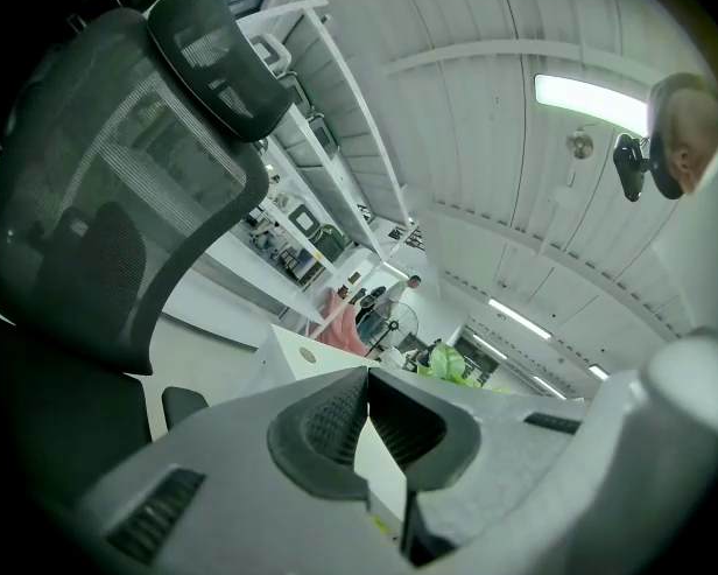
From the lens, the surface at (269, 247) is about 372 cm away.
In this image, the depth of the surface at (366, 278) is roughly 163 cm.
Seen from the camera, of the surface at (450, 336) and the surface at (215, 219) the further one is the surface at (450, 336).
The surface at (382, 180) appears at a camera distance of 133 cm.
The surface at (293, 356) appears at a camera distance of 38 cm.
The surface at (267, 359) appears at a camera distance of 39 cm.
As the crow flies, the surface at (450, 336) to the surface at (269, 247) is 492 cm.
